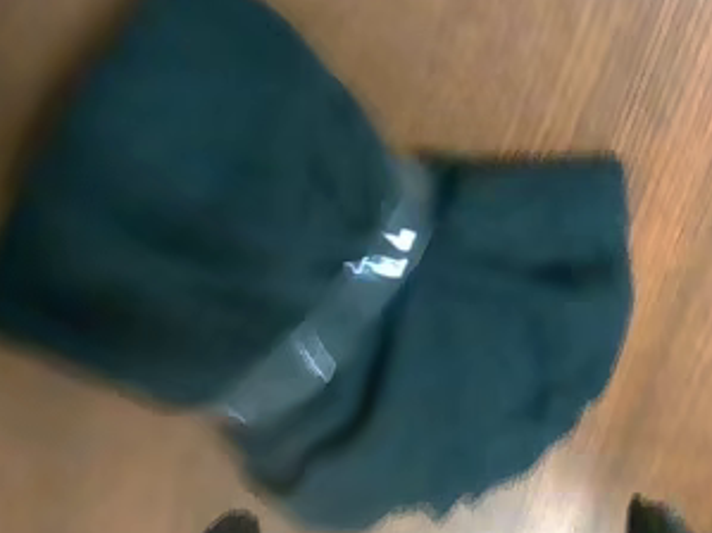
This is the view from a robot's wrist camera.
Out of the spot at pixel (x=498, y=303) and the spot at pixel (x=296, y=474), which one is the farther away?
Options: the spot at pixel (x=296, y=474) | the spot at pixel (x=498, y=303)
the spot at pixel (x=296, y=474)
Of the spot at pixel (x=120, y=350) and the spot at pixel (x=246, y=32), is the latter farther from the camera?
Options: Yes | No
No
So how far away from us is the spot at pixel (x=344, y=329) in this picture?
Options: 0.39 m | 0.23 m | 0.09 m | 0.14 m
0.23 m
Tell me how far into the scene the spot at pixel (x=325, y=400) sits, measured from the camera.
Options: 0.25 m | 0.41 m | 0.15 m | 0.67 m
0.25 m
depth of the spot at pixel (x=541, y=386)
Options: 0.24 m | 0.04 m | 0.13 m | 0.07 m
0.24 m
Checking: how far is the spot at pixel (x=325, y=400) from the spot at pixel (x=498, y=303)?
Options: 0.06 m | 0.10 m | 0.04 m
0.06 m
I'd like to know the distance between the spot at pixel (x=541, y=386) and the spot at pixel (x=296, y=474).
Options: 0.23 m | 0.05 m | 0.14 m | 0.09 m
0.09 m
